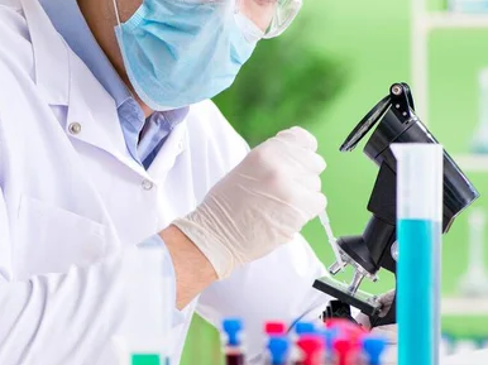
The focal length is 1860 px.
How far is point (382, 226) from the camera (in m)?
1.947
